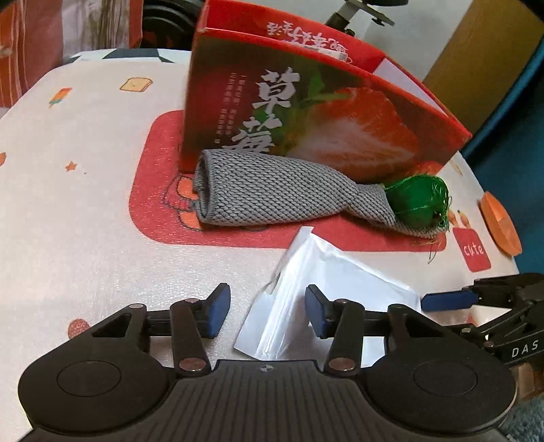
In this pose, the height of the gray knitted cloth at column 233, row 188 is 0.041 metres.
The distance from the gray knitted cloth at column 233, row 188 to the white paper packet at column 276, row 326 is 0.101 metres.
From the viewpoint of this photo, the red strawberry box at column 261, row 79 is 0.148 metres away.
